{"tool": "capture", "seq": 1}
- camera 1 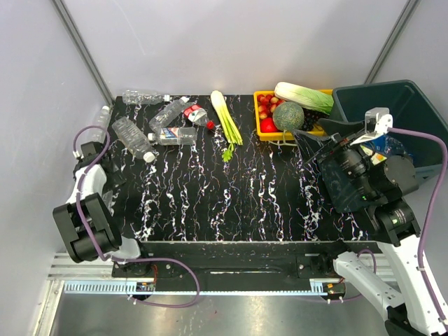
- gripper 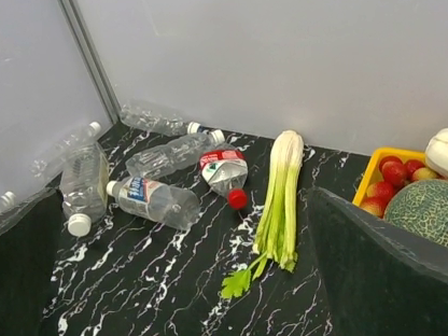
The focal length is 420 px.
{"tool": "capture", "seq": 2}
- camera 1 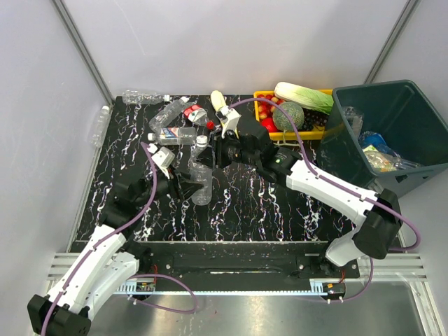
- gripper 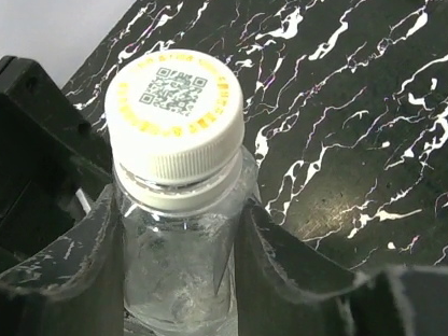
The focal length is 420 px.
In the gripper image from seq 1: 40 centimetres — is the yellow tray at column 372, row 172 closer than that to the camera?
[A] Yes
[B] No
[B] No
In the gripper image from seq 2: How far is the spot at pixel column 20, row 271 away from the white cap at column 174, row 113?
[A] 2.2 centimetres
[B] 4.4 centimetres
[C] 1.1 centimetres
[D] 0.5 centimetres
[B] 4.4 centimetres
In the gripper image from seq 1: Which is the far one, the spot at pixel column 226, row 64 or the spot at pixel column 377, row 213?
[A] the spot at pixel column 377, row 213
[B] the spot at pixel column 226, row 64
[B] the spot at pixel column 226, row 64
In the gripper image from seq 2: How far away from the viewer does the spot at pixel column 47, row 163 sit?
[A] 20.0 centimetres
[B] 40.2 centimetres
[A] 20.0 centimetres
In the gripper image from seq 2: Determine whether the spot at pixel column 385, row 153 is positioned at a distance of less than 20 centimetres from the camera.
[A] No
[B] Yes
[A] No
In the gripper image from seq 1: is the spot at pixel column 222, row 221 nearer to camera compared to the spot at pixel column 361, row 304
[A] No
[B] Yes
[A] No
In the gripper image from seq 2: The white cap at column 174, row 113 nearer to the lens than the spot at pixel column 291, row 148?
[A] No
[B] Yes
[B] Yes
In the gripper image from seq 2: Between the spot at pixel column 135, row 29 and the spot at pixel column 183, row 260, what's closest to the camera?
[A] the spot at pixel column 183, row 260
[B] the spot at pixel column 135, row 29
[A] the spot at pixel column 183, row 260
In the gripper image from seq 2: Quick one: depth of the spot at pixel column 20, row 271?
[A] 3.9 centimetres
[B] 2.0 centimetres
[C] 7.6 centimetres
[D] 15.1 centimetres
[C] 7.6 centimetres
